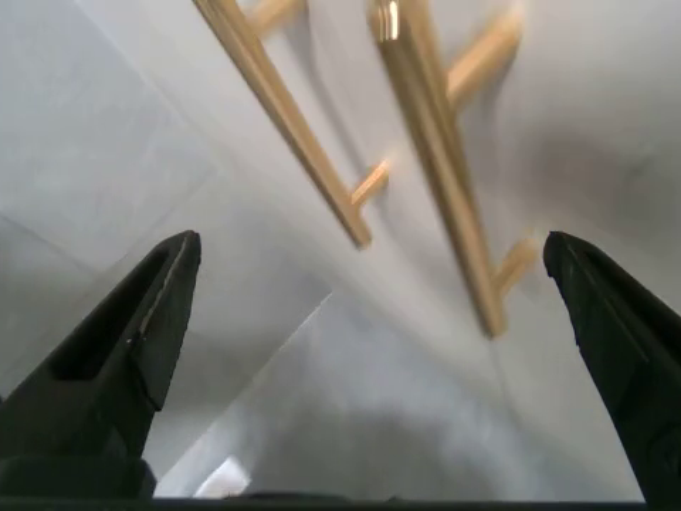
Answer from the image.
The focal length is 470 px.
Prompt: Depth difference? the spot at <220, 260> vs. the spot at <95, 232>.
A: 8.1 inches
B: 5.7 inches
Response: B

Prompt: Depth estimate for the spot at <58, 152>, please.
A: 7.0 inches
B: 11.7 inches
C: 32.9 inches
D: 19.6 inches
Response: D

Prompt: Need depth of the spot at <256, 304> from the camera.
A: 15.7 inches
B: 31.4 inches
C: 3.9 inches
D: 7.9 inches
Response: B

